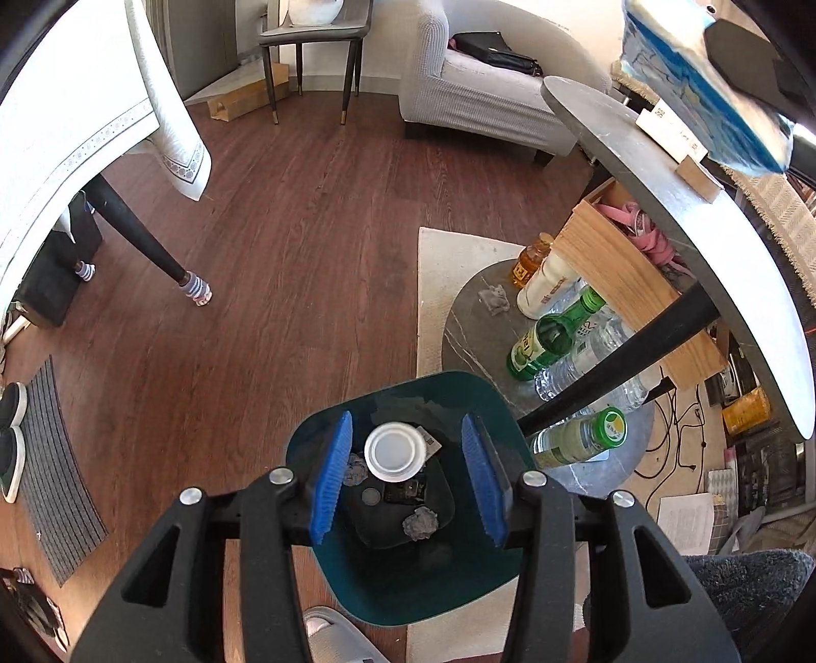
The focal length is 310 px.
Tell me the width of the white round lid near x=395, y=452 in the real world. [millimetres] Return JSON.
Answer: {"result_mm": 26}
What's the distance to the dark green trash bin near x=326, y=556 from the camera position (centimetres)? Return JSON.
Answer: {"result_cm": 23.4}
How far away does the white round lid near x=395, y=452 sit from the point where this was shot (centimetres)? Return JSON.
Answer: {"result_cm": 12.2}
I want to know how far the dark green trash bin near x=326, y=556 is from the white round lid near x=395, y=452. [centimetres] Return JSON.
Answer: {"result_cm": 20.5}
